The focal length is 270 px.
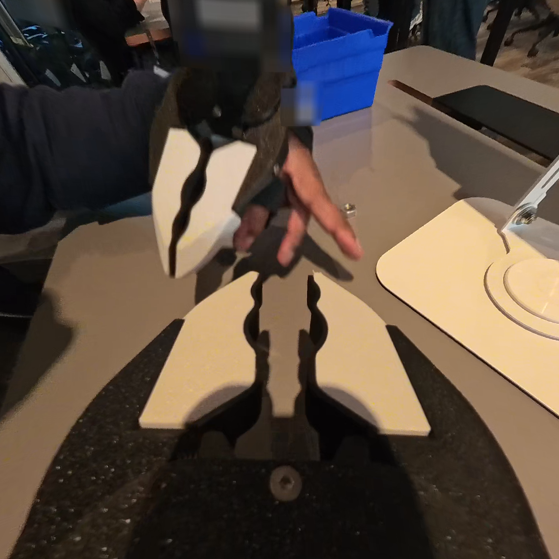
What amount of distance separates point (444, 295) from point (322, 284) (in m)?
0.163

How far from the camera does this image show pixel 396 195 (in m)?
0.321

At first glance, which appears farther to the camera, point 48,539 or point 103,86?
point 103,86

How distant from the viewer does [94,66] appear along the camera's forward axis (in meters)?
3.244

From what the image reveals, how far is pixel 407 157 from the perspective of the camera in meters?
0.368

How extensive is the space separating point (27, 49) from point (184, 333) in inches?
203.25

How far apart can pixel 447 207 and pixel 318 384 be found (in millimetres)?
302

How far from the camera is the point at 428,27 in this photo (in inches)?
45.92

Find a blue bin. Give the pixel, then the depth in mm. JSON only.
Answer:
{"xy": [338, 56], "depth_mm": 402}

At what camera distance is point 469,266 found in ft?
0.786

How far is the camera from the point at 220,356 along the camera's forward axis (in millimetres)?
80

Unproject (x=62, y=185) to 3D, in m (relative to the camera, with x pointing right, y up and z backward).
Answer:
(-0.240, 0.102, -0.312)

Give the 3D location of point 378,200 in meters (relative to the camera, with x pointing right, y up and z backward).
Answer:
(0.116, 0.091, -0.320)

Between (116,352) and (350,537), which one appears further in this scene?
(116,352)

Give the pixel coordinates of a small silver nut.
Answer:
(349, 210)

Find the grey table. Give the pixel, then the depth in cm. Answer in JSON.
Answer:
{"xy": [398, 165], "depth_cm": 36.0}

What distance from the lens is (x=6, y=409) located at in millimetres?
219

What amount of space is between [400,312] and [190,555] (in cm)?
21.7

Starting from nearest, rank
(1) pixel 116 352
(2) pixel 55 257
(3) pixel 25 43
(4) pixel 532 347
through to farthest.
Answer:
(4) pixel 532 347, (1) pixel 116 352, (2) pixel 55 257, (3) pixel 25 43

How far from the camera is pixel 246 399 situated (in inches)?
2.68
